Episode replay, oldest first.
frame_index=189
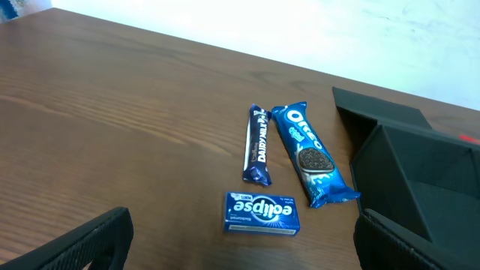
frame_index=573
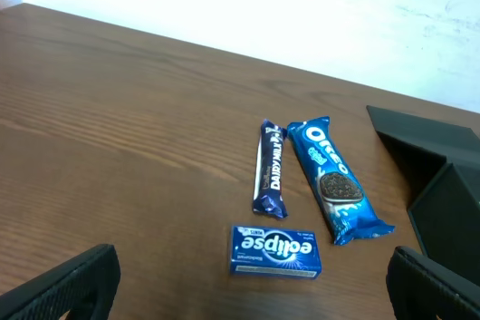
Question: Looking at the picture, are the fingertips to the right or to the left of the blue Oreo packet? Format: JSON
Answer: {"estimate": "left"}

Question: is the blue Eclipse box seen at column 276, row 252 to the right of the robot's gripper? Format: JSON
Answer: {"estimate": true}

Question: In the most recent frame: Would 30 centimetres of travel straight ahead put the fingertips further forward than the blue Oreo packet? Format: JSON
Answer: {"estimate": true}

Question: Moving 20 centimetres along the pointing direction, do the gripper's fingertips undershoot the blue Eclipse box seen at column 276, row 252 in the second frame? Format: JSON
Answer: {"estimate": false}

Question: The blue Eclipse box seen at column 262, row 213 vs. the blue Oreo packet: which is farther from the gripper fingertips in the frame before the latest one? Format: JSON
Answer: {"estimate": "blue Oreo packet"}

